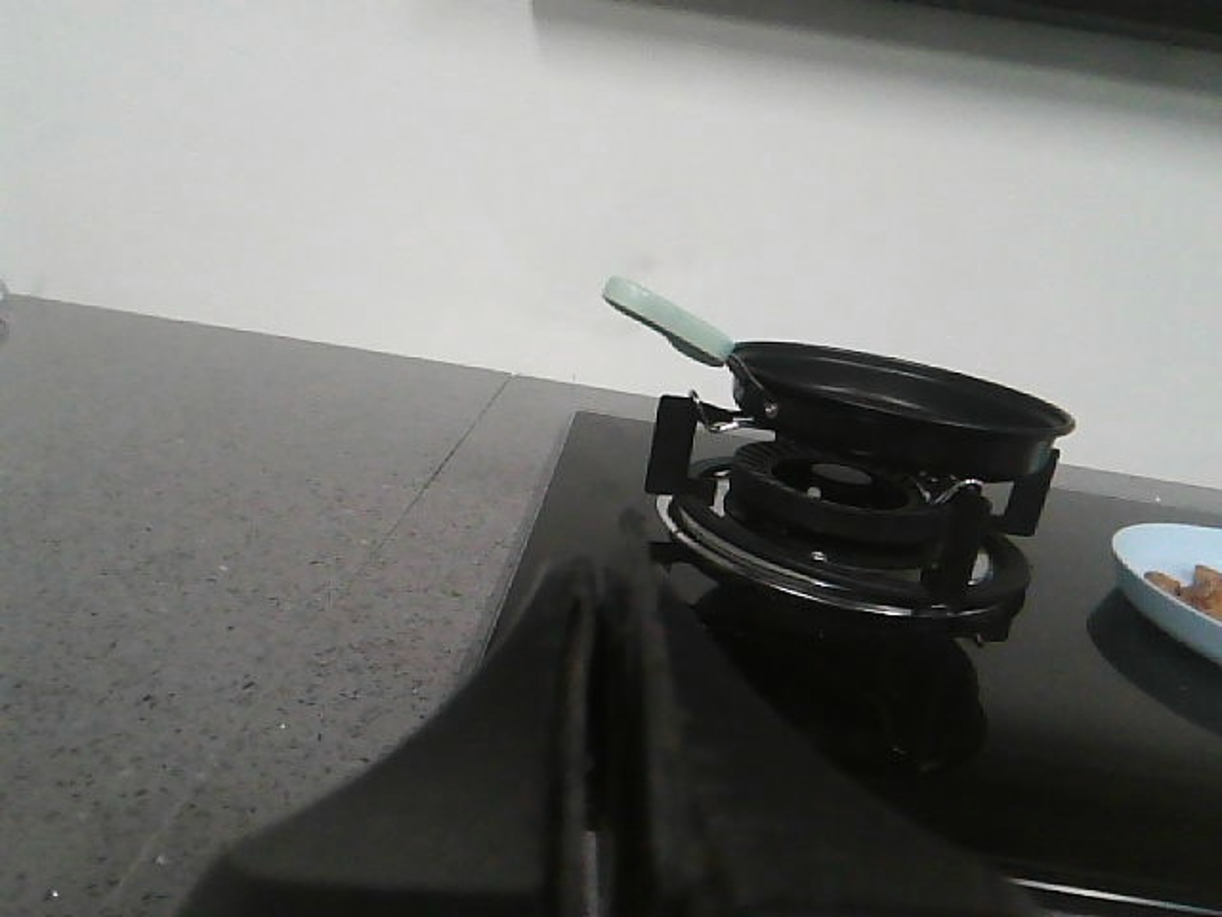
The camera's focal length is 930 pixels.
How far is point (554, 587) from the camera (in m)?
0.114
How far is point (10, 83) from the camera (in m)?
0.704
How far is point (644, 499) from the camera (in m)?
0.496
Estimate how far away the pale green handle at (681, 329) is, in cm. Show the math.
Actual size ≈ 6.2 cm
Opposite edges: (606, 286), (727, 356)
Size in the image = sqrt((727 - 606)^2 + (356 - 286)^2) = 140 px
Depth = focal length * actual size / size in the image = 930 * 6.2 / 140 = 41.2 cm
